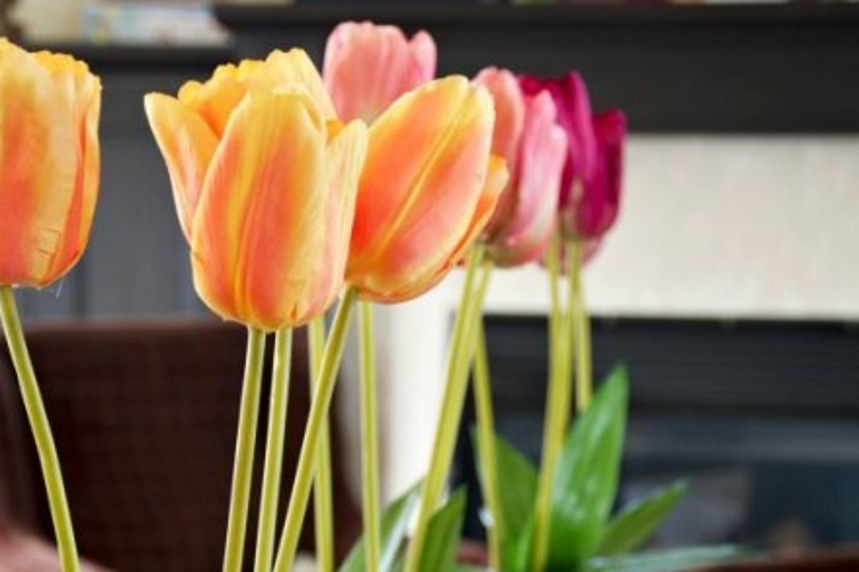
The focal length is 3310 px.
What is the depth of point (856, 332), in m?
4.564
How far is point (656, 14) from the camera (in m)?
4.330
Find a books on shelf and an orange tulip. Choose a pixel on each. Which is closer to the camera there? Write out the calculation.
Books on shelf: at (151, 20), depth ≈ 478.9 cm
Orange tulip: at (262, 188), depth ≈ 106.1 cm
Depths: 106.1 < 478.9
Closer to the camera: orange tulip
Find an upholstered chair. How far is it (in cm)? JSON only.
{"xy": [114, 489], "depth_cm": 394.8}
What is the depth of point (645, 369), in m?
4.661
